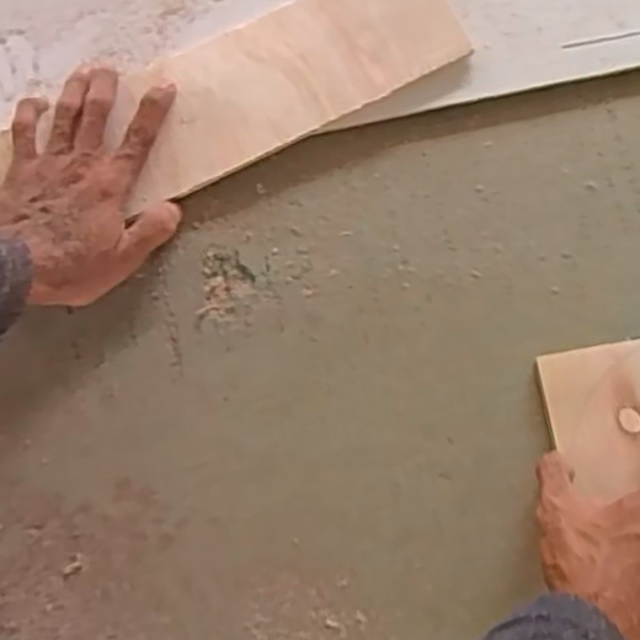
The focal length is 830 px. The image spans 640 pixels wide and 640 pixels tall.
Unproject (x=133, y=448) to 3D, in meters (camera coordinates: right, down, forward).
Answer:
(-0.120, 0.081, 0.578)

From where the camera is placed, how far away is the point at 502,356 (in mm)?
569

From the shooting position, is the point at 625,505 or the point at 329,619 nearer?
the point at 625,505

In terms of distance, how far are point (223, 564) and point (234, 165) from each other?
0.264 meters

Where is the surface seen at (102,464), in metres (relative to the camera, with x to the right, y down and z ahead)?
(-0.138, 0.090, 0.577)

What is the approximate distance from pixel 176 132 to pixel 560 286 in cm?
29.5

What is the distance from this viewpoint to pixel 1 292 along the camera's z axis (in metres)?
0.522

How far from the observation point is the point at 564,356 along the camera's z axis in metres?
0.561

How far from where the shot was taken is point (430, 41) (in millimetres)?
590

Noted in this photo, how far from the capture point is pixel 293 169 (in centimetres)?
60.7

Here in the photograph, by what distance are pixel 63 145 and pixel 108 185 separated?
4.3cm

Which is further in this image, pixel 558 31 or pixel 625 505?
pixel 558 31

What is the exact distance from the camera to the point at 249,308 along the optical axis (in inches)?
23.29

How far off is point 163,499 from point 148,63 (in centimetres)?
30.8

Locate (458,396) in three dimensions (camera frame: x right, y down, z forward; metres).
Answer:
(0.094, 0.051, 0.568)

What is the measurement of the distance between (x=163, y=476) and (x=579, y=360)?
285 millimetres

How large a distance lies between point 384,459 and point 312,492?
51mm

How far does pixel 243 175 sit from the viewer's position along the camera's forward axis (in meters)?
0.606

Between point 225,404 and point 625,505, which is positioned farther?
point 225,404

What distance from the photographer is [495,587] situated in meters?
0.536

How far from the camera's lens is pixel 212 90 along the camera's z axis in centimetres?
60.6
